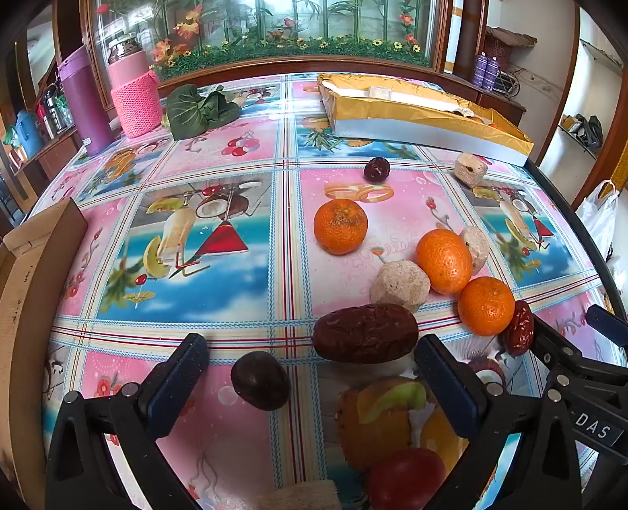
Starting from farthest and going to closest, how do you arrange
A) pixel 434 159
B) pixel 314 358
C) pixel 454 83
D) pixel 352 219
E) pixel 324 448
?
1. pixel 454 83
2. pixel 434 159
3. pixel 352 219
4. pixel 314 358
5. pixel 324 448

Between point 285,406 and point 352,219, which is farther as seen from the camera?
point 352,219

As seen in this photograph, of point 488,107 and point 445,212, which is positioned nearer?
point 445,212

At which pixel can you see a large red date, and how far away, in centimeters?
[366, 333], 9.3 centimeters

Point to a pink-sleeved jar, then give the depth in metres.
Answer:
(133, 95), 0.243 metres

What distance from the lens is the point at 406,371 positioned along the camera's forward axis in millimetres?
103

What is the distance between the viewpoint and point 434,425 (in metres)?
0.09

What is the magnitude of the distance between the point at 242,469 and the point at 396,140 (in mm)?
298

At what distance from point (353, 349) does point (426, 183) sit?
6.55 inches

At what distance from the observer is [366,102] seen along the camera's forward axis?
0.20 meters

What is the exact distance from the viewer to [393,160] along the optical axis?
0.707 ft

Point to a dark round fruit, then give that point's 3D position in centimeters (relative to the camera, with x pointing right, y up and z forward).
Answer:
(260, 379), at (-2.0, -4.6, 8.2)

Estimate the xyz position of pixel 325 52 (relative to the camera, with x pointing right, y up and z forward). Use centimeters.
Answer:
(5.6, 97.6, 89.7)

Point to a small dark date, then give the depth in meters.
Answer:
[377,169], 0.178 meters

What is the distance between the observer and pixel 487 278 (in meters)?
0.11

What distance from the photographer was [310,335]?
116 mm

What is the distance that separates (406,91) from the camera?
33.5 centimetres

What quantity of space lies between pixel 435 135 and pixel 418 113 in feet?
0.12

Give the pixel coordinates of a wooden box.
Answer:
[20, 314]

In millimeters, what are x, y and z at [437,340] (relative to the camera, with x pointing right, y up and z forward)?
(54, -37, 95)

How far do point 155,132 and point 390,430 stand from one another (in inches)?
17.59

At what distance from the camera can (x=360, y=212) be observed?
0.14 metres
